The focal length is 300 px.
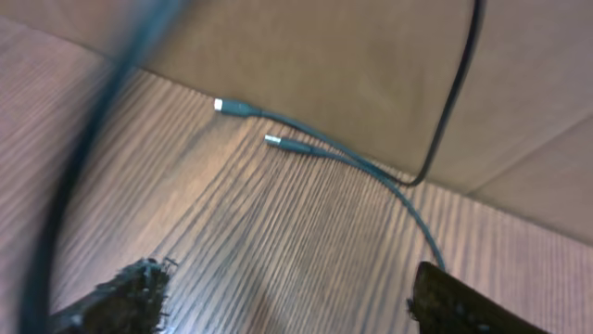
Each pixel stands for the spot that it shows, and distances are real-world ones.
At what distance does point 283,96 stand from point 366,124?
69 mm

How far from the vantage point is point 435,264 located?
21.4cm

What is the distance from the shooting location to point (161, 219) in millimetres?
214

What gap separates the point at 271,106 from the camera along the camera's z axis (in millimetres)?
254

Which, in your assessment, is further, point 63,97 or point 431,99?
point 63,97

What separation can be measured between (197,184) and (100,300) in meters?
0.166

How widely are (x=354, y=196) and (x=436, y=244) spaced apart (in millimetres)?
69

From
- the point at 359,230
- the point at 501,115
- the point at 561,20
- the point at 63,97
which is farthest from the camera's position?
the point at 63,97

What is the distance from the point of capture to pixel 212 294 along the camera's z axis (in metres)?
0.193

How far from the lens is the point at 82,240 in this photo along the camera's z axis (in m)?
0.202

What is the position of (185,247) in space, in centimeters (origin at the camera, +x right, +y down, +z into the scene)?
(-7.4, 5.6, 20.6)

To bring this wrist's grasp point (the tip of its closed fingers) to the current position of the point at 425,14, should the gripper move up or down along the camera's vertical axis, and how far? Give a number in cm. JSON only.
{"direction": "up", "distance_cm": 11.1}

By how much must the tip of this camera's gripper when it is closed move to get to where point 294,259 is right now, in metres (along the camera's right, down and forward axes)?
(0.000, 0.030, 0.113)

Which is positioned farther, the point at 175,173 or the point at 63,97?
the point at 63,97

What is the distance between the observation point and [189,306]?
189 millimetres

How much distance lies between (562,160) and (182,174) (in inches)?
10.32

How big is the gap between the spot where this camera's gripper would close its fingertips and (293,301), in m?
0.114

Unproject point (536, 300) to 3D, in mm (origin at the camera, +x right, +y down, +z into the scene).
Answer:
(168, 94, 207)

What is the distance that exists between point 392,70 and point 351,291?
0.146 m

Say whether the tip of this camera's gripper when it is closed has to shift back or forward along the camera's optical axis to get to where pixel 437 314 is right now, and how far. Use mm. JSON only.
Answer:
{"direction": "back", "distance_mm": 17}

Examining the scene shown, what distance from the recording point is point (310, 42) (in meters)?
0.189

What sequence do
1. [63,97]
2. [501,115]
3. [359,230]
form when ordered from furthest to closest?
[63,97], [359,230], [501,115]

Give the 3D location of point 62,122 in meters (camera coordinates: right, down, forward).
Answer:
(-0.190, -0.035, 0.244)

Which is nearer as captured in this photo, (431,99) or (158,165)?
(431,99)

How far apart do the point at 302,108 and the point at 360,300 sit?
0.147 metres

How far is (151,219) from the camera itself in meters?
0.213

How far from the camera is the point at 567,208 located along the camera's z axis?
222 mm
